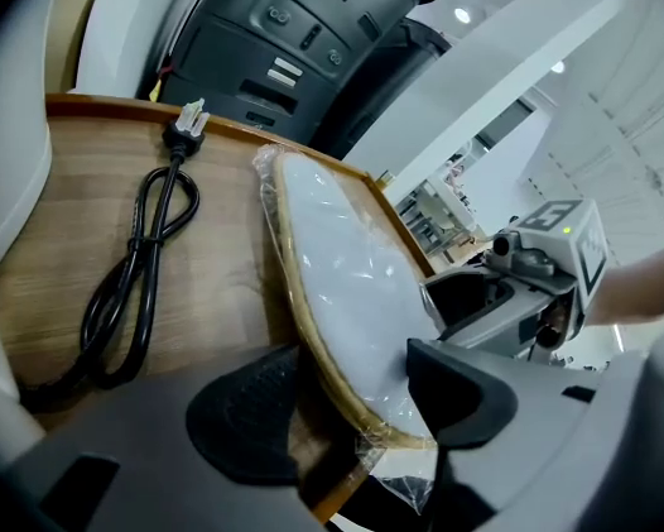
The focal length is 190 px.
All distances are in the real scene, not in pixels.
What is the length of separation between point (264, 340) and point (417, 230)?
215.9 centimetres

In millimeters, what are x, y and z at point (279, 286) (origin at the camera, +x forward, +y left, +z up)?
(128, 35, -14)

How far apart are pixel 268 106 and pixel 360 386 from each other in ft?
2.400

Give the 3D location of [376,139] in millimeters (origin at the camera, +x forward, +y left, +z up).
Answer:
(608, -158, 472)

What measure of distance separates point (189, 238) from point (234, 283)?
40 millimetres

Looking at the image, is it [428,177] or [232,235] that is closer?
[232,235]

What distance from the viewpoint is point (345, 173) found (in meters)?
0.294

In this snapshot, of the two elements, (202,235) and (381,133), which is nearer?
(202,235)

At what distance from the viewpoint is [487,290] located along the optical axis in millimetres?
143

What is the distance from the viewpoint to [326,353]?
8.9 centimetres

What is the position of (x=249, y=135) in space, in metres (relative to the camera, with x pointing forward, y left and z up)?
(0.168, 0.090, 0.134)

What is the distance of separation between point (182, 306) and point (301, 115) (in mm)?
748

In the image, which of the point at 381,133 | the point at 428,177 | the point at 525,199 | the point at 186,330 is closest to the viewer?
the point at 186,330

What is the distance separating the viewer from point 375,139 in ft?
2.001

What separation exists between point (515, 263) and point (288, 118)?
0.752m

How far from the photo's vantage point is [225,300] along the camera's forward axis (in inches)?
4.03

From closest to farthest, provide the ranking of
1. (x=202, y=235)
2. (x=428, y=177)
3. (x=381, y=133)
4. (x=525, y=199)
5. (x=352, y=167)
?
(x=202, y=235) < (x=352, y=167) < (x=381, y=133) < (x=428, y=177) < (x=525, y=199)

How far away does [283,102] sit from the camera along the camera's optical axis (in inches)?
20.08

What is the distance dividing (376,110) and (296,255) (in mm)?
992

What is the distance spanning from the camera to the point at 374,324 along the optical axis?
10.1 centimetres

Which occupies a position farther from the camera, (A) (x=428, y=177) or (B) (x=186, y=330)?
(A) (x=428, y=177)

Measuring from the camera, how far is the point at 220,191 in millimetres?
131

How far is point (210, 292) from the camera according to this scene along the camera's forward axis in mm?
99
